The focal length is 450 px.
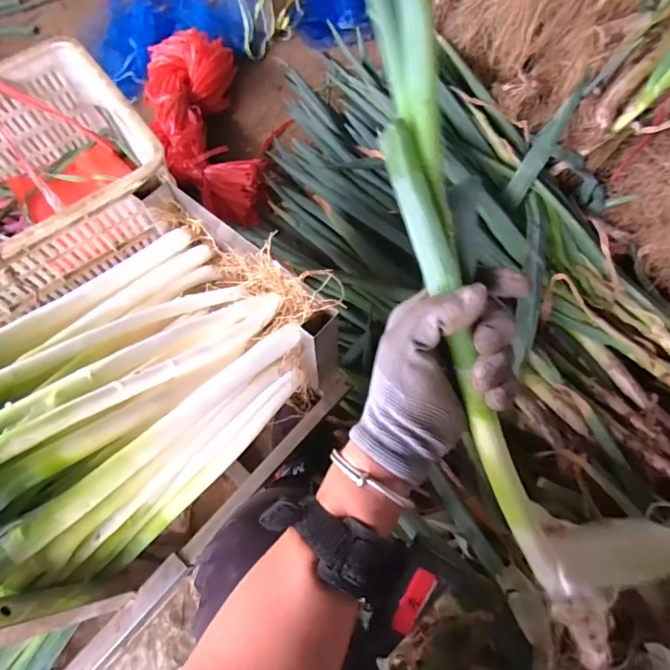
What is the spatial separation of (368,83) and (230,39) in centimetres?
46.4

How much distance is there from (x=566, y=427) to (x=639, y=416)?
11.7 centimetres

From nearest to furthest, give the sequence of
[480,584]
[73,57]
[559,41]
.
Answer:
[480,584], [73,57], [559,41]

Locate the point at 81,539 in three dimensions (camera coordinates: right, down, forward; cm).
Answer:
(-22.4, 18.1, 39.7)

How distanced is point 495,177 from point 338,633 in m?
0.744

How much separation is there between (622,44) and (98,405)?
36.09 inches

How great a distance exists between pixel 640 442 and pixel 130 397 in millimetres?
710

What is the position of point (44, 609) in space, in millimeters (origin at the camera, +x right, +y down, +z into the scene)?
(-258, 243, 398)

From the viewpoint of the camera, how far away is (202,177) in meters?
0.901

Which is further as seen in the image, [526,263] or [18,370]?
[526,263]

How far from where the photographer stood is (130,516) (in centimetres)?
45.1

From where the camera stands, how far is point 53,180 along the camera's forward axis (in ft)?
2.615

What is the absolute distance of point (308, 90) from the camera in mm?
930

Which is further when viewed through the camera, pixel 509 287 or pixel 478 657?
pixel 478 657

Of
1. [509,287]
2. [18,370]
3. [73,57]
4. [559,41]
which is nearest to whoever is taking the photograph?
[509,287]

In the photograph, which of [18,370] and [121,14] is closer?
[18,370]

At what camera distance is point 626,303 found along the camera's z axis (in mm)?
751

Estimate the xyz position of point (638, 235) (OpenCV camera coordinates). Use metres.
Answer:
(0.513, -0.168, 0.758)

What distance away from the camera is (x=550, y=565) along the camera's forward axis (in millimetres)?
311

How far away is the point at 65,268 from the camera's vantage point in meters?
0.640

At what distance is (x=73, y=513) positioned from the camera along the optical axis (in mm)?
369

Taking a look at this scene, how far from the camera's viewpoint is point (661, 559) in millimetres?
323

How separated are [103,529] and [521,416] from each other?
60.3cm
